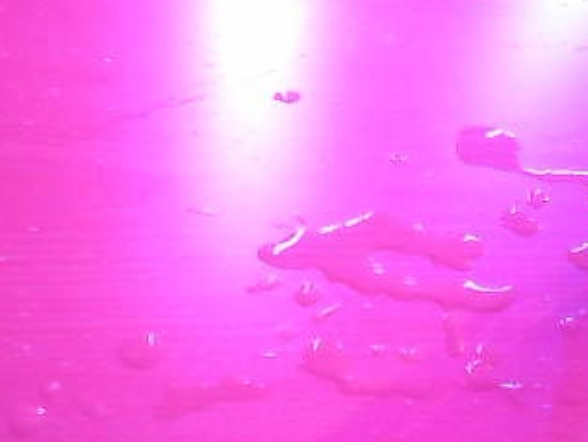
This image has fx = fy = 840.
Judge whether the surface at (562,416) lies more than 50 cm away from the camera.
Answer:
no
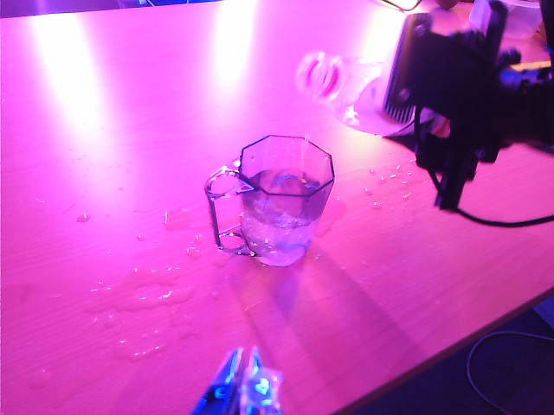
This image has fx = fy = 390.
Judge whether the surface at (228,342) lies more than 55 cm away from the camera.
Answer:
no
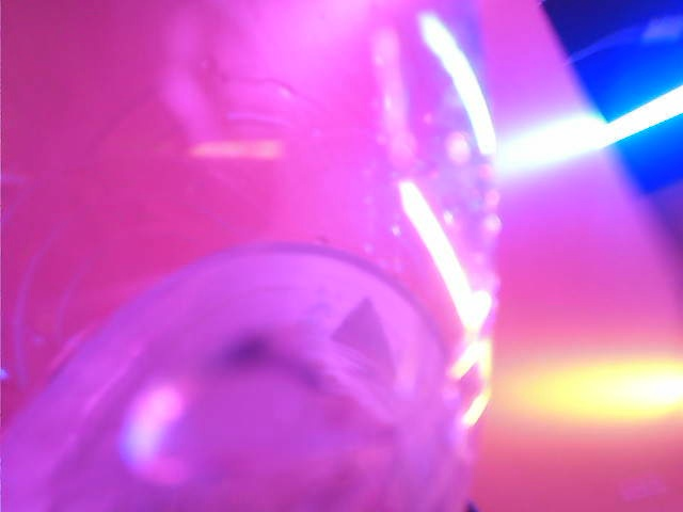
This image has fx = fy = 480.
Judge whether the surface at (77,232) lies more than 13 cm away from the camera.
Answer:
yes
